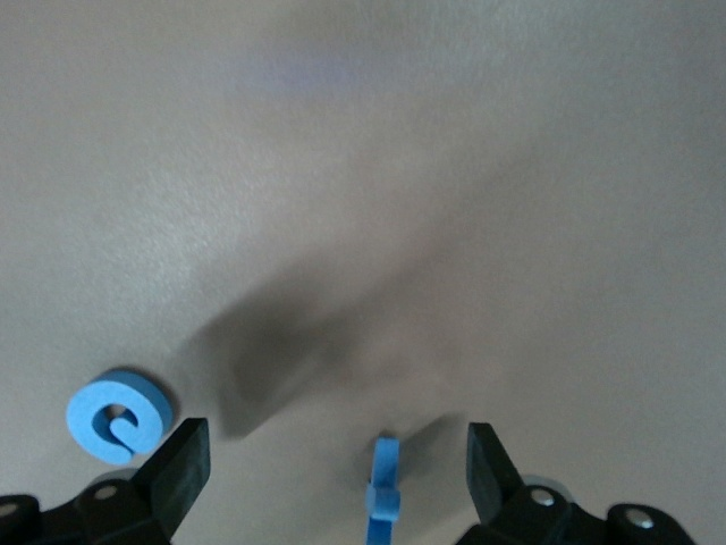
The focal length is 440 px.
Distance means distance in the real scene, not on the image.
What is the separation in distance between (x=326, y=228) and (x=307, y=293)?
22mm

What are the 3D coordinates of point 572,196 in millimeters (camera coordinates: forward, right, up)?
(135, 64, 25)

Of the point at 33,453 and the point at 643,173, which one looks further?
the point at 33,453

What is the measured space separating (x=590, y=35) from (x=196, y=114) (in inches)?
4.51

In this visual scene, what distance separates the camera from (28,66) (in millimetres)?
124

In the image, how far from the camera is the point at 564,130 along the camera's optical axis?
13.0cm

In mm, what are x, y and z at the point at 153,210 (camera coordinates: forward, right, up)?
(136, -66, 21)

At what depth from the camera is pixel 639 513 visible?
0.10 meters

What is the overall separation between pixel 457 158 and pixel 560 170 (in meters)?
0.03

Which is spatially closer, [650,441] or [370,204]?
[370,204]

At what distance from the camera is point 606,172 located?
0.13 meters

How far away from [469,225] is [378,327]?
0.146ft

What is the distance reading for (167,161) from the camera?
13.2cm

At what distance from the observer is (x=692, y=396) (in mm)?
156

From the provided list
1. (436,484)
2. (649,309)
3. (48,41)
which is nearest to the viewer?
(48,41)

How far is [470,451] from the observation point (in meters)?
0.14

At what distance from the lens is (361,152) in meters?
0.13

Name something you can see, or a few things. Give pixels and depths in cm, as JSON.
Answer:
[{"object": "round blue letter", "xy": [120, 414], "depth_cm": 15.1}]
